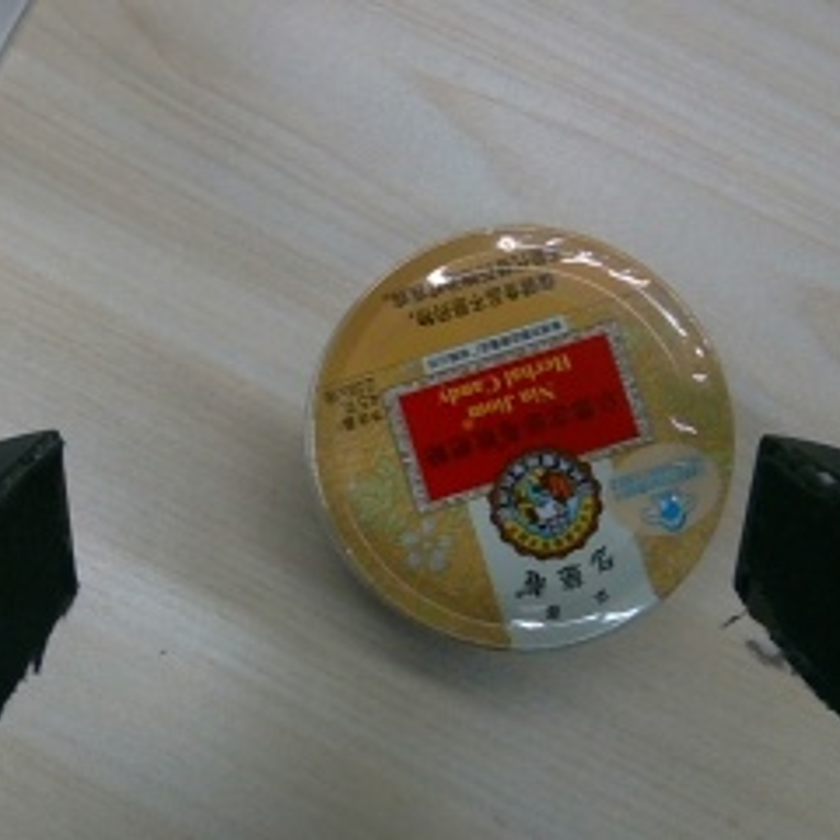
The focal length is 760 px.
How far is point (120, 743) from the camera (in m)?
0.14
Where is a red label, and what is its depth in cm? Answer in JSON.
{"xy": [547, 400], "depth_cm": 12.4}
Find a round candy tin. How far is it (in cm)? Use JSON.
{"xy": [523, 442], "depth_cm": 12.4}
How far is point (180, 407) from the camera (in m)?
0.15
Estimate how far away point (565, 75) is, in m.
0.15
